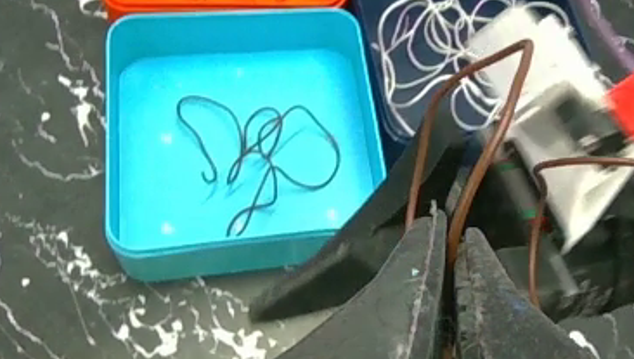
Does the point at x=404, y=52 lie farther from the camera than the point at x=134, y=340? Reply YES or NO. YES.
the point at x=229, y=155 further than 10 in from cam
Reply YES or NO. YES.
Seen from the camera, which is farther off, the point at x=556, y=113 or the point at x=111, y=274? The point at x=111, y=274.
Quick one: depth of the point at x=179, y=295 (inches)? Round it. 22 in.
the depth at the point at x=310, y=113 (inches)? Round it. 23 in.
